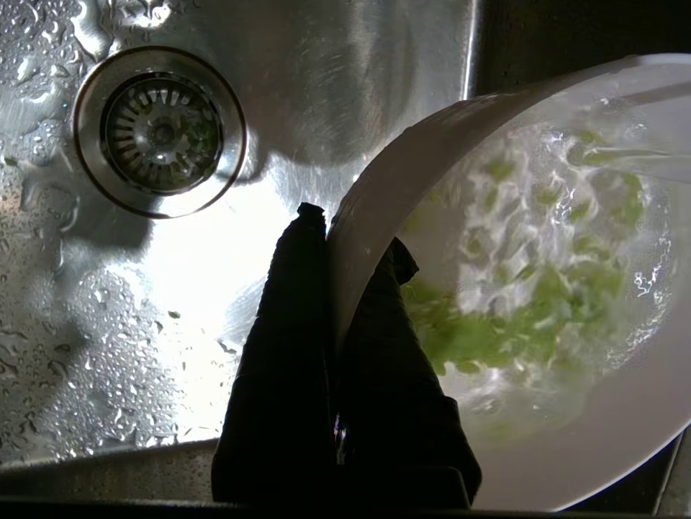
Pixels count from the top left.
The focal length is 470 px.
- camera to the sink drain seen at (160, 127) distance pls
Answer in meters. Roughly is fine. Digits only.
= 0.34
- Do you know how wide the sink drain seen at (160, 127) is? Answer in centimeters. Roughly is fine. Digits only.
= 12
